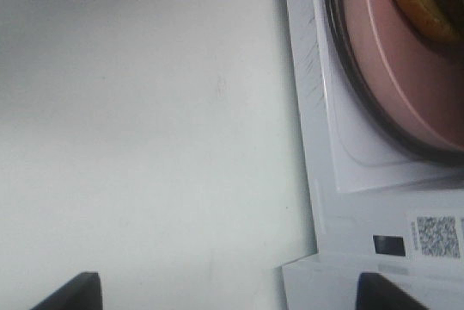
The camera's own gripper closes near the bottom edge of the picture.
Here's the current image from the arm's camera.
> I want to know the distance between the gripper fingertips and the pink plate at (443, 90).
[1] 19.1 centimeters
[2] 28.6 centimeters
[2]
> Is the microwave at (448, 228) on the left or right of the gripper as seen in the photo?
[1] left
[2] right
[2]
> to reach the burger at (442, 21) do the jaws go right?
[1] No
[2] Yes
[2]
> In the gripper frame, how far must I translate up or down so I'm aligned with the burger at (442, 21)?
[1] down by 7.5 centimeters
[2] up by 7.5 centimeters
[2]
